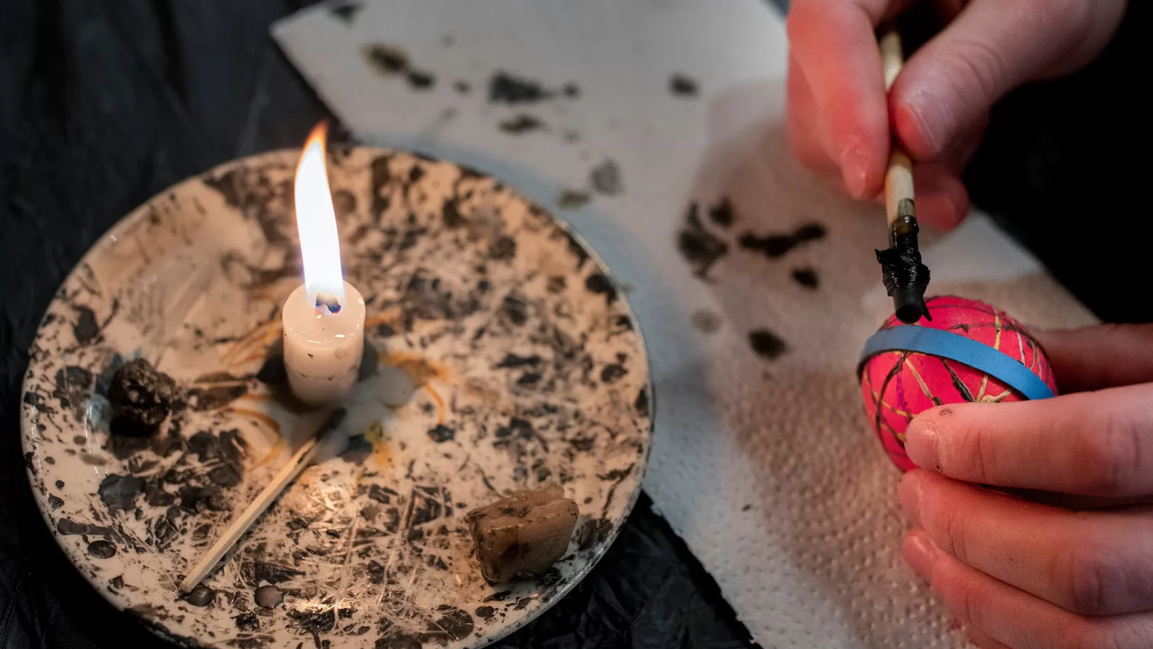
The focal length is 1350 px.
> distance from camera to the decorated egg near column 946, row 366?
Estimated at 325 mm.
> What's the range from the camera to the blue rubber band on egg near column 956, row 355?
That's 323 mm.
> What's the depth of the lit candle near column 320, row 294 in this frame?
Somewhere near 325 mm.
> What's the z-distance of the spot at column 1028, row 305 from the camera?
Looks like 404 mm.
